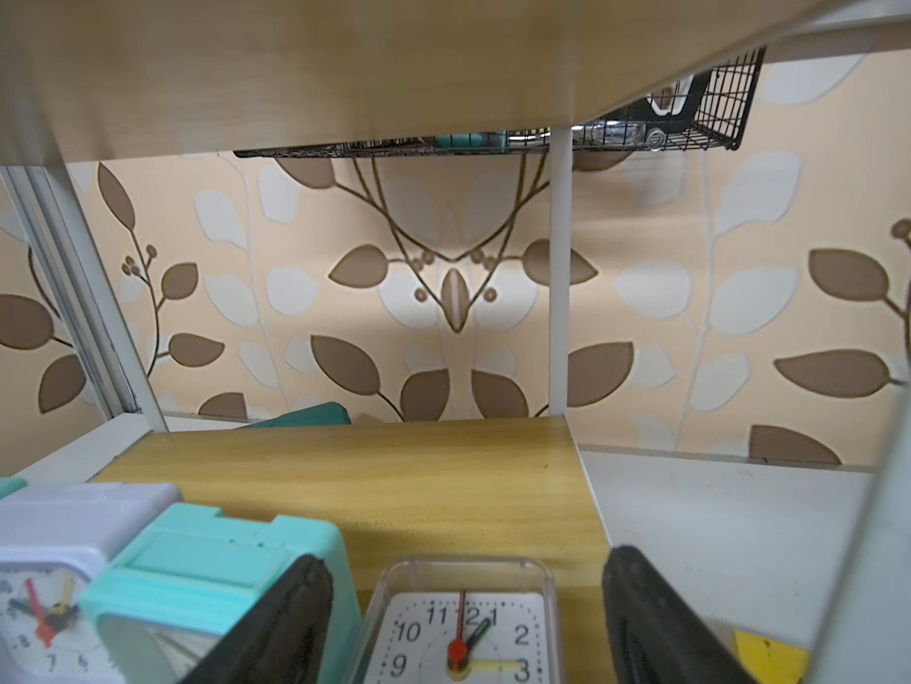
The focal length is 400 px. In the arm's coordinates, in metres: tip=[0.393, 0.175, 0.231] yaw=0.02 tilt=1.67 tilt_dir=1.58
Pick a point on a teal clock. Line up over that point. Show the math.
Teal clock: pixel (199, 567)
Where the gripper would land: below the picture
Offset right in the picture ≈ -0.069 m
Offset up in the picture ≈ 0.006 m
Picture right, in the arm's axes = (cos(yaw), sin(yaw)) = (cos(0.02), sin(0.02)) = (1.000, 0.020)
Picture up, in the arm's axes = (-sin(yaw), cos(yaw)) = (-0.020, 1.000)
Move = offset right * picture right + offset up * picture up = -0.069 * (1.000, 0.020) + 0.006 * (-0.020, 1.000) = (-0.069, 0.005) m
Target = tip + move = (0.393, 0.175) + (-0.069, 0.005) = (0.324, 0.180) m
Length of the move = sqrt((-0.069)^2 + 0.005^2) = 0.069 m
Already lined up (within 0.02 m)? 0.069 >= 0.02, so no
